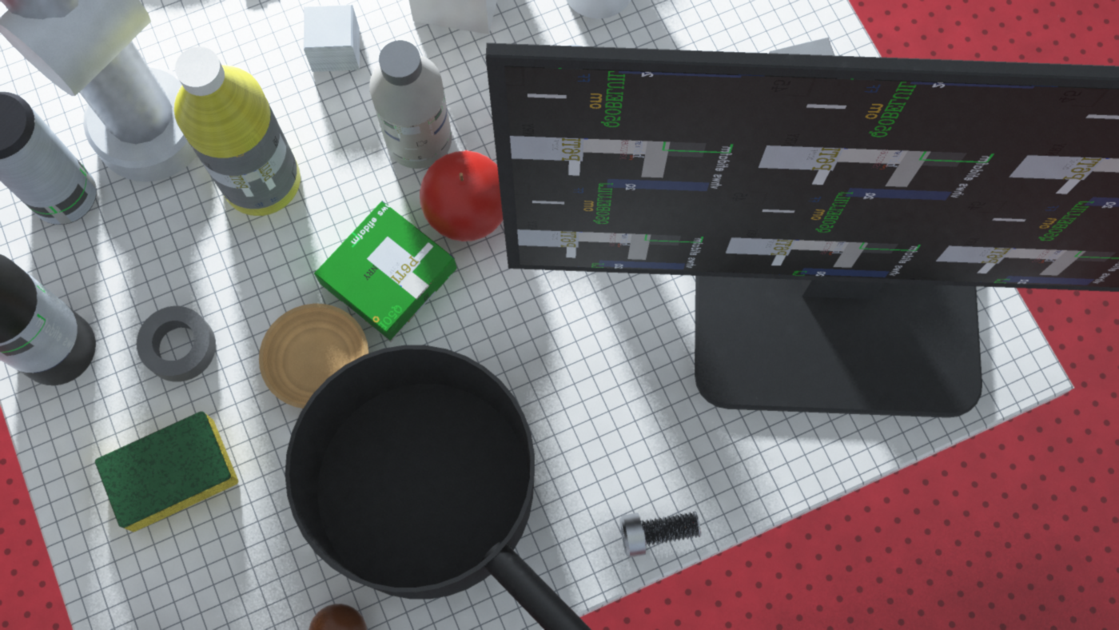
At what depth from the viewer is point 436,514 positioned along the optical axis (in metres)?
0.929

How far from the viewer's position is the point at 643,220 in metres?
0.806

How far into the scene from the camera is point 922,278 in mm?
893

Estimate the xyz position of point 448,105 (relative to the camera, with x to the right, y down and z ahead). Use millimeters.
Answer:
(-92, -174, 1033)

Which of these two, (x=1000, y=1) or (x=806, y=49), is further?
(x=1000, y=1)

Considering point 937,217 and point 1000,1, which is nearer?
point 937,217

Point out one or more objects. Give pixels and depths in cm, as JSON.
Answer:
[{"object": "monitor", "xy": [814, 204], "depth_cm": 77.0}, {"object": "bowl", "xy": [308, 350], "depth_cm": 96.6}]

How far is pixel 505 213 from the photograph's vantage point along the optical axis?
0.807m

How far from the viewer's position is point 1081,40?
6.364 ft

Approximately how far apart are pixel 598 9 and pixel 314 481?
449 millimetres

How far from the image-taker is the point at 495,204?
3.122 ft

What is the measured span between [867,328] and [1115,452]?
3.176 feet

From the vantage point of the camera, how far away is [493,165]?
96.0 cm

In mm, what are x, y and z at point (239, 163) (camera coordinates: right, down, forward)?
(-233, -110, 908)

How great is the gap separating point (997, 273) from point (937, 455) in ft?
3.040

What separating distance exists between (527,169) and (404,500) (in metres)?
0.314

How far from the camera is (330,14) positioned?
1012 mm

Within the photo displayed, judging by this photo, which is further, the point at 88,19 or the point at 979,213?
the point at 88,19
